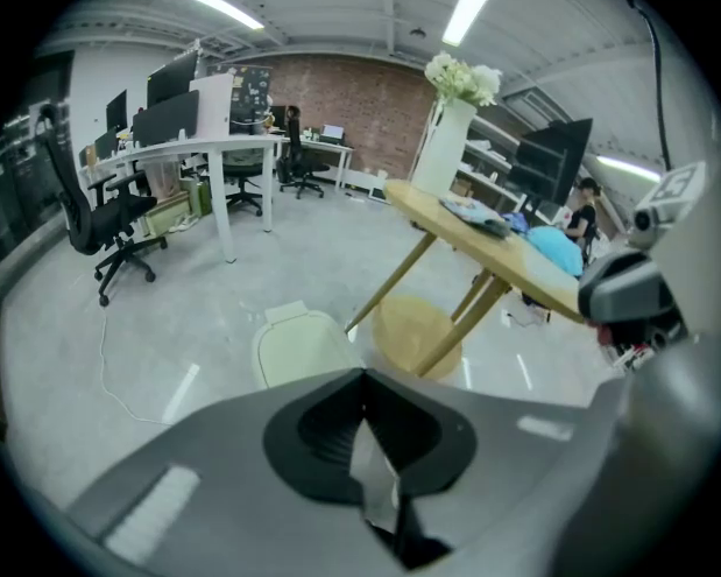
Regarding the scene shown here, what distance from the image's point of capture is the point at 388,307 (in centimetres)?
69.1

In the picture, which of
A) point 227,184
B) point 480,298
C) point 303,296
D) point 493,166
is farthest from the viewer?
point 493,166

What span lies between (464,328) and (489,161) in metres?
3.732

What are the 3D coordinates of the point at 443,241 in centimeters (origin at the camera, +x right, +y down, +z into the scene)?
(115.6, -64.7, 227.2)

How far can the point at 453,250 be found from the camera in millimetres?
2168

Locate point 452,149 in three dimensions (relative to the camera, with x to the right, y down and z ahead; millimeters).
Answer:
(213, -319, 311)

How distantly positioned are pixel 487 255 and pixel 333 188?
3.361 metres

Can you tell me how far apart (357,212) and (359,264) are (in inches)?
46.09

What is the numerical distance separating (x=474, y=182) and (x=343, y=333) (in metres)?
3.687

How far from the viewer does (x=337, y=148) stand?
2.335 meters

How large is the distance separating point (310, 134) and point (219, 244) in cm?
281.4

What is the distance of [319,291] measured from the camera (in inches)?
41.04

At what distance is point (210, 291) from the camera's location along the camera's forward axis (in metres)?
0.817

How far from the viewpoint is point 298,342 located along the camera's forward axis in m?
0.371

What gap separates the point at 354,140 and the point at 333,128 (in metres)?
0.505

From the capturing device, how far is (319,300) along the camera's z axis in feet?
3.275

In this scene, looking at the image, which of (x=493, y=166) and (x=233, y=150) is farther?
(x=493, y=166)

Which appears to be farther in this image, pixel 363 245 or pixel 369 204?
pixel 369 204

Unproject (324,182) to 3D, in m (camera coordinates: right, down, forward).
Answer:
(-0.711, -2.084, 3.089)

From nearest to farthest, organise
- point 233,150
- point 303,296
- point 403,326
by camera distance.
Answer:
1. point 403,326
2. point 303,296
3. point 233,150

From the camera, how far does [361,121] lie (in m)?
2.412

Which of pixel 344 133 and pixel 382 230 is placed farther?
pixel 344 133

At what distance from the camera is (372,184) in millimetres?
3091
